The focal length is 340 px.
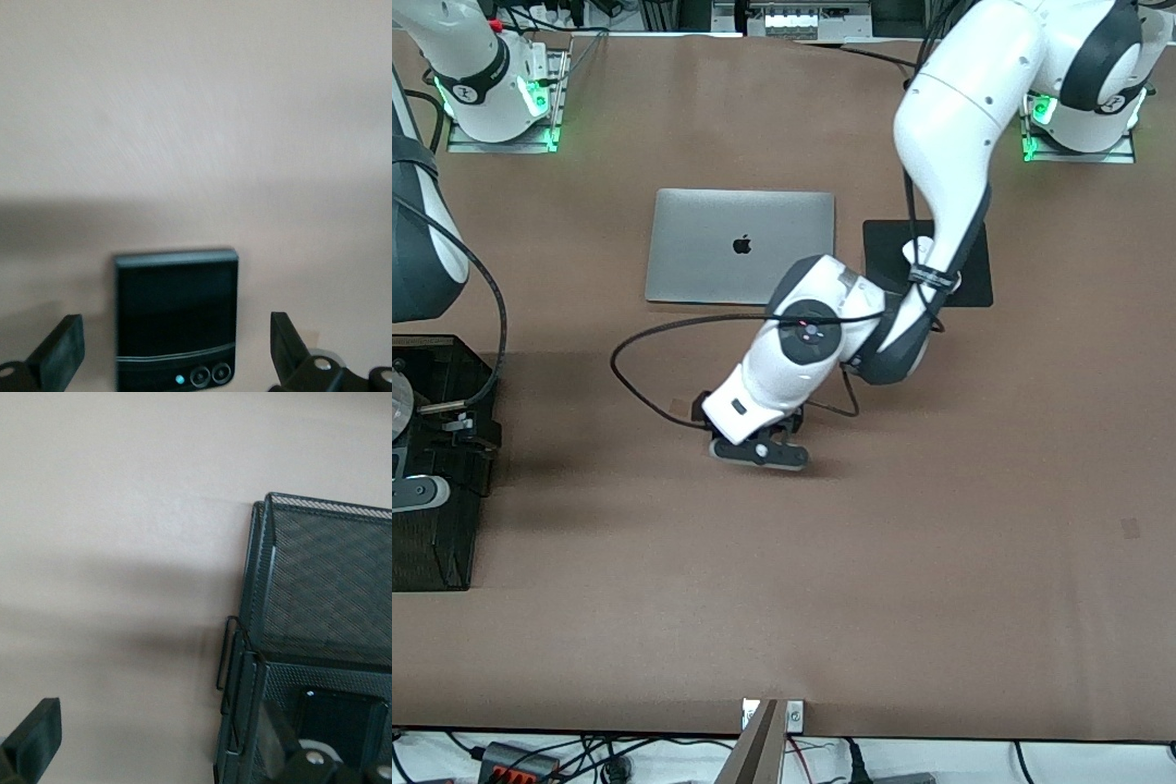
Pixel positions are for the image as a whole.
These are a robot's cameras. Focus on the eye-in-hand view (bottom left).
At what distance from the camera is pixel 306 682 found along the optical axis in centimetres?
27.8

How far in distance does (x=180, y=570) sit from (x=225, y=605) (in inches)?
2.63

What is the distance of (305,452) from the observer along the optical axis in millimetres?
381

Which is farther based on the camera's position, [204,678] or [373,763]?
[204,678]

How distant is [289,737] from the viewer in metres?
0.119

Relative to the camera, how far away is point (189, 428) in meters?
0.371

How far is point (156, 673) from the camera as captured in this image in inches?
15.91

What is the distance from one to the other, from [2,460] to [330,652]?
17.27 inches

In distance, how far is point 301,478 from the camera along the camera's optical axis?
384 mm

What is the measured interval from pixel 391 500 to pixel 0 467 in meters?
0.447

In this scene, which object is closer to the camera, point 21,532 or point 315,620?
point 21,532

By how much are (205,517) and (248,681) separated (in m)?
0.191

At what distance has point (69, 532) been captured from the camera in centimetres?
37.9

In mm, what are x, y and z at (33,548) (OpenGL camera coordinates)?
(-186, 45, -379)

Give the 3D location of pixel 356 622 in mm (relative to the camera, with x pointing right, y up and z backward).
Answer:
(192, -41, -407)

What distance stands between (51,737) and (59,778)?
0.347 meters

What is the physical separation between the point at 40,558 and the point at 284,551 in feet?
0.922

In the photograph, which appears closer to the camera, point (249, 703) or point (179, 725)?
point (249, 703)

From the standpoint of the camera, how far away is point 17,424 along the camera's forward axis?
0.361 metres

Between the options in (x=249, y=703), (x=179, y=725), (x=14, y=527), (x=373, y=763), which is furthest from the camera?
(x=179, y=725)

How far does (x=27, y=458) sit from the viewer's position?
36.7 centimetres

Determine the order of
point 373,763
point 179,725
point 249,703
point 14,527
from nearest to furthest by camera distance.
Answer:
point 373,763 → point 249,703 → point 14,527 → point 179,725

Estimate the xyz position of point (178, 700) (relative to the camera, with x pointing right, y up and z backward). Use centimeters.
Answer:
(-2.2, -13.7, -41.0)
